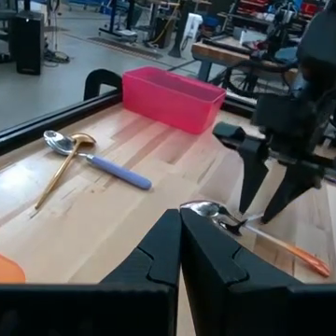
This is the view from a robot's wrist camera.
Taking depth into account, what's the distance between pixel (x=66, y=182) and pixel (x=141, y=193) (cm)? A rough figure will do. about 9 centimetres
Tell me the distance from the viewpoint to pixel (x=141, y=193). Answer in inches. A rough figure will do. about 14 inches
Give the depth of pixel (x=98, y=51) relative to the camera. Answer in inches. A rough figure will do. about 191 inches
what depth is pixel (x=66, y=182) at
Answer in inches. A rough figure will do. about 14 inches
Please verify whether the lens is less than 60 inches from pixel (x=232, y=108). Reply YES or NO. YES
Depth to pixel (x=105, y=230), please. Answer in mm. about 300 millimetres
